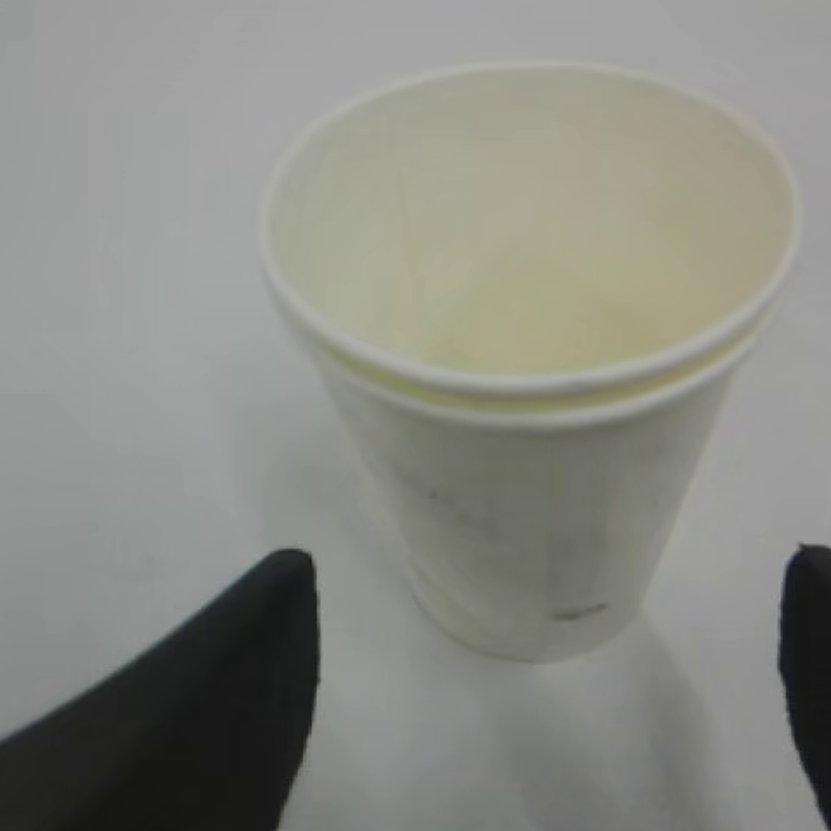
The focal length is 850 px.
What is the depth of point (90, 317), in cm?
22.0
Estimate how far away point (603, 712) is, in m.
0.148
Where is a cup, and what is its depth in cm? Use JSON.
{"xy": [527, 260], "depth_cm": 16.3}
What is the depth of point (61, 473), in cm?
18.5
